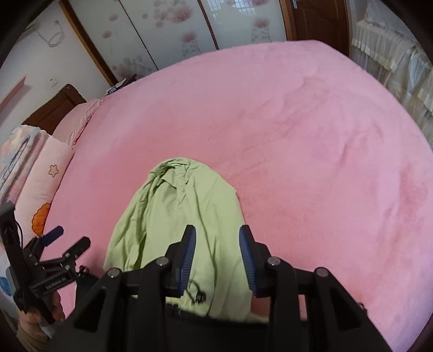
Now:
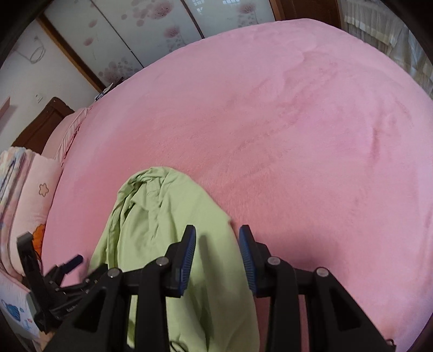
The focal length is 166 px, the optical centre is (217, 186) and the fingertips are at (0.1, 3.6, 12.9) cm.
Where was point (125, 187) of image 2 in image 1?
[156, 169]
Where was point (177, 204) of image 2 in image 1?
[199, 183]
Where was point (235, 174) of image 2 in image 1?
[240, 167]
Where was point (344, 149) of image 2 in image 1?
[318, 157]
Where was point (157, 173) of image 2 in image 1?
[183, 161]
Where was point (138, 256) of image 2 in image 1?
[167, 217]
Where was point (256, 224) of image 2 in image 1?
[252, 198]
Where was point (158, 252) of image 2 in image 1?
[184, 214]
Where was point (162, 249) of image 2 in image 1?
[187, 211]
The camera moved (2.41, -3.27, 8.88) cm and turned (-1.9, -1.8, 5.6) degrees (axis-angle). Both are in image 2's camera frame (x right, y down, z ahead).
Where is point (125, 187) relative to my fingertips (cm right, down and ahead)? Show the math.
Same point in image 1: (156, 169)
Lens distortion: too large to triangulate
Depth ≈ 21.7 cm
Right of the camera ≈ -13.5 cm
Down from the camera ≈ 0.1 cm
Offset = (right, down, depth) - fingertips = (-13.5, 0.1, 21.7) - (0.1, 3.6, 12.9) = (-13.6, -3.5, 8.8) cm
Would the fingertips close on that exact spot? no
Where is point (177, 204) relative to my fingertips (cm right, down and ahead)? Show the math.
Same point in image 1: (199, 183)
Lens distortion: small
With the camera's turn undone = (199, 183) rotated by (1.9, 1.8, -5.6) degrees = (204, 179)
Disparity in x = 204 - 177 = 27 px
Pixels from centre = 204 - 217 = -13 px
Depth = (focal length · move right - pixels from centre · move ahead) / disparity = (166 · 2.41 - (-13) · 8.88) / 27 = (400.06 - (-115.44)) / 27 = 515.5 / 27 = 19.1 cm
Right of the camera ≈ -4.7 cm
Down from the camera ≈ 2.2 cm
Offset = (right, down, depth) - fingertips = (-4.7, 2.2, 19.1) - (0.1, 3.6, 12.9) = (-4.8, -1.4, 6.2) cm
Would the fingertips close on that exact spot? no
